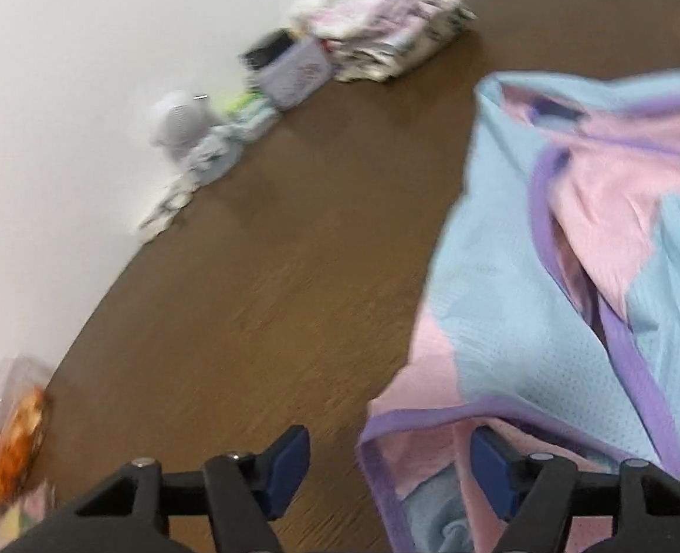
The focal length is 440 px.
How far would I have to move to get from point <186, 57> to point <566, 238> in a straight line? [m]
=> As the crow flies, point <186, 57> to point <566, 238> is 0.562 m.
Which has the larger depth value, point <566, 238> or point <186, 57>?
=> Between point <566, 238> and point <186, 57>, the object deeper in the scene is point <186, 57>.
Next: point <137, 19> or point <651, 33>, which is closer to the camera?
=> Out of point <137, 19> and point <651, 33>, closest to the camera is point <651, 33>.
How far from point <118, 115> is point <137, 19>? [m]
=> Measured in 3D, the distance from point <137, 19> to point <118, 115> is 0.140 m.
How far into the scene is point <490, 272>, counting from the camera? [m]
=> The distance from the camera to point <490, 272> is 0.216 m.
How far into the scene is point <118, 115>, counting from the camera? [m]
=> Point <118, 115> is at a depth of 0.528 m.
From this vantage point, how far off is point <167, 84>? [m]
=> From the lens, point <167, 84> is about 0.546 m away.
